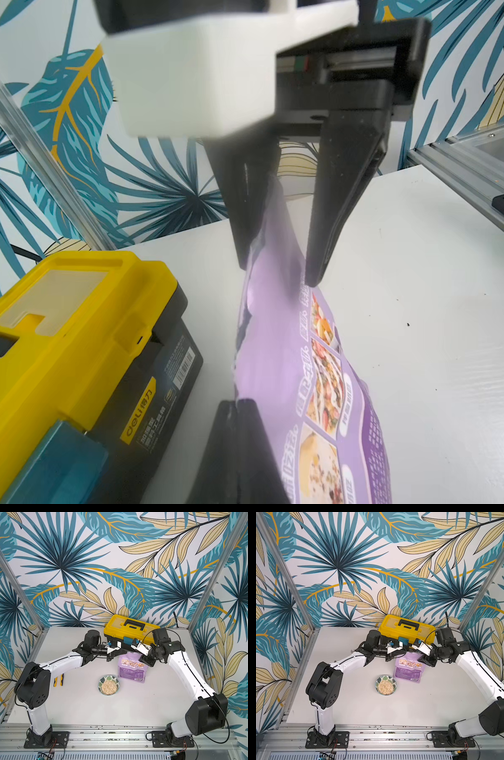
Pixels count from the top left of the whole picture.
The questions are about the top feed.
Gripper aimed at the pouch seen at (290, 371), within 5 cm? Yes
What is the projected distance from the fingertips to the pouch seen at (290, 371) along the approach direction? 3.1 cm
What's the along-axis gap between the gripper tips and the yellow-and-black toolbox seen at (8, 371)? 8.5 cm
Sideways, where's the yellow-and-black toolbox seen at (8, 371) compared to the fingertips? 16.7 cm to the left
